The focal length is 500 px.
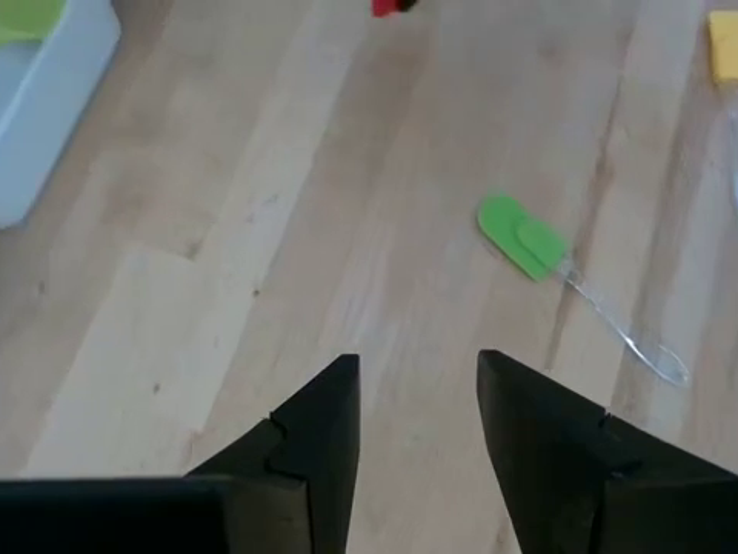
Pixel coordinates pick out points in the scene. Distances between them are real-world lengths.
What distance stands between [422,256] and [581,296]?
0.11 metres

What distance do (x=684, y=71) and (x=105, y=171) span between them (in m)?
0.42

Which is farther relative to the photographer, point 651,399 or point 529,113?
point 529,113

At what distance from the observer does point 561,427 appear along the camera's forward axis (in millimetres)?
70

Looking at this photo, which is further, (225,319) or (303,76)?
(303,76)

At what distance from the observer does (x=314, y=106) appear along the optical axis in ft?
1.16

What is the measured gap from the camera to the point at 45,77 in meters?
0.30

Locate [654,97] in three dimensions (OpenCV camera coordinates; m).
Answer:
(0.209, -0.131, 0.363)

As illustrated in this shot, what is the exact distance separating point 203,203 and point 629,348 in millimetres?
295

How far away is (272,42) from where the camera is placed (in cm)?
36.6

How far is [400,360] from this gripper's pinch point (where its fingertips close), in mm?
208

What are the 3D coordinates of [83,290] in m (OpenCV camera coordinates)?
(-0.185, 0.008, 0.319)

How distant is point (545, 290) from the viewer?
327 millimetres

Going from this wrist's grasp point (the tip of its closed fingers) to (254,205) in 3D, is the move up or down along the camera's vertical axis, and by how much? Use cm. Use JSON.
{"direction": "up", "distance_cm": 6.8}

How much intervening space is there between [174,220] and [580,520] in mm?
318

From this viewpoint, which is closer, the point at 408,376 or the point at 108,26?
the point at 408,376

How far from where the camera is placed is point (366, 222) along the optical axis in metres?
0.34

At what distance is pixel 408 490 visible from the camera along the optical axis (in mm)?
296

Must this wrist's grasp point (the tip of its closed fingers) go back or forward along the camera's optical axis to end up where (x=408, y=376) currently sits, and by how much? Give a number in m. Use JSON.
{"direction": "forward", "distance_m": 0.202}

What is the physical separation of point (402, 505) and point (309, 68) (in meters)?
0.30

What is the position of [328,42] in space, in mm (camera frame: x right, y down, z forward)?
(-30, -173, 367)

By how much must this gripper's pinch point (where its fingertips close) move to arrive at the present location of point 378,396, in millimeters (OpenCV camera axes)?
(-4, 54, 199)

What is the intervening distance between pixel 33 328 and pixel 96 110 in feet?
0.51

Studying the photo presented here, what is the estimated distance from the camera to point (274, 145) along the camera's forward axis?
0.35 meters

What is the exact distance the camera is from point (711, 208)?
0.34m
